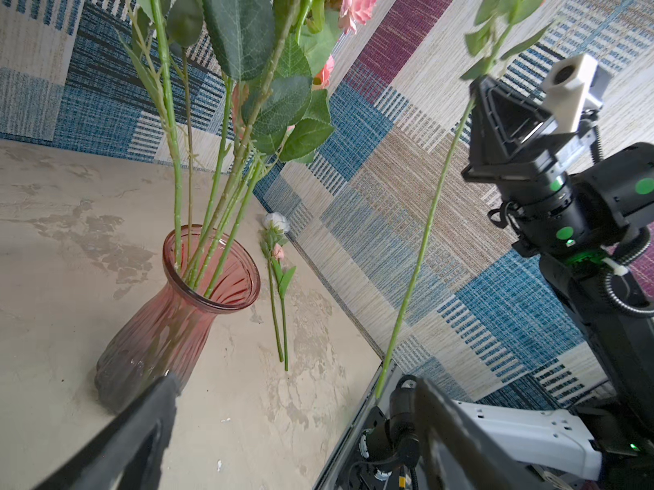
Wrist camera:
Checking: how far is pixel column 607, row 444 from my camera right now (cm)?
40.2 cm

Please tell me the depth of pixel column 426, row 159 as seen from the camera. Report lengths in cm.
73.5 cm

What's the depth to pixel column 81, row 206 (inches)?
16.9 in

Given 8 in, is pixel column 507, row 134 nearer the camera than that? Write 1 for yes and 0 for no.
0

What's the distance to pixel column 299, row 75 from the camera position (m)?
0.198 m

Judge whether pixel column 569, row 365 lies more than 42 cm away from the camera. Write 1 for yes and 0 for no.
1

